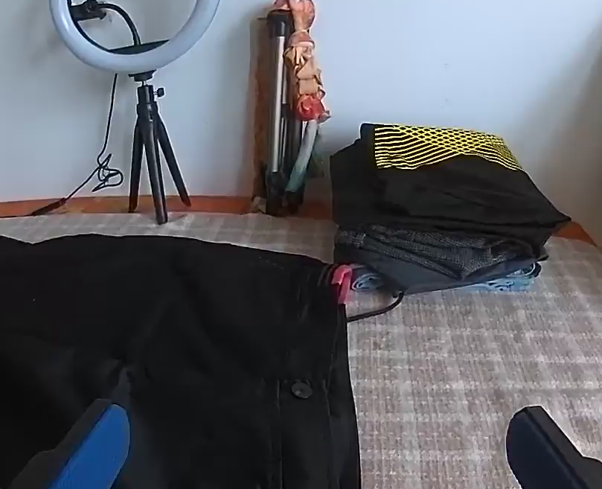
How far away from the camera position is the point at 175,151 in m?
0.735

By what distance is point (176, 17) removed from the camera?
624 millimetres

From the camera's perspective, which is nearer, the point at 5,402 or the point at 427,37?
the point at 5,402

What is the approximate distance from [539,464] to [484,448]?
0.889 ft

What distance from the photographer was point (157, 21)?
62.8cm

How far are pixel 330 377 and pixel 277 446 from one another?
0.295 feet

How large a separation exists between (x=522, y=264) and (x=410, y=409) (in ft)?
0.769

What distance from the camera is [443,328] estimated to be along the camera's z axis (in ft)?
1.466

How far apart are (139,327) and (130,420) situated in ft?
0.435

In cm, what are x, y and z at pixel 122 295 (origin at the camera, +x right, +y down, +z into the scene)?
(-19.8, 5.4, 48.1)

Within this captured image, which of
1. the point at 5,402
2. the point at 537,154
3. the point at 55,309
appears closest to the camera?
the point at 5,402

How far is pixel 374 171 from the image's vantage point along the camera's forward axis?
1.793 ft

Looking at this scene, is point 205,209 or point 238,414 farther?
point 205,209

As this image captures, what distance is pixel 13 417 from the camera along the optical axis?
30.8cm

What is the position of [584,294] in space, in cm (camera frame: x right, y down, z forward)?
(35.7, 5.9, 49.8)

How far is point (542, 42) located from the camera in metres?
0.582

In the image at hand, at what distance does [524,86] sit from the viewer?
0.621 m

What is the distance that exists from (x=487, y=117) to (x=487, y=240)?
0.880ft

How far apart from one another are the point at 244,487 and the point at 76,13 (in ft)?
2.114

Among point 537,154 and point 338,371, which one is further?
point 537,154

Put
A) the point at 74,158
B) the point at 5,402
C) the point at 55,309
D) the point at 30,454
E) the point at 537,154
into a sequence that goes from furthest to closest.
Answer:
1. the point at 74,158
2. the point at 537,154
3. the point at 55,309
4. the point at 5,402
5. the point at 30,454

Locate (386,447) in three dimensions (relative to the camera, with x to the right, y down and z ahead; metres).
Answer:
(0.064, 0.153, 0.319)

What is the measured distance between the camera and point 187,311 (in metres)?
0.459
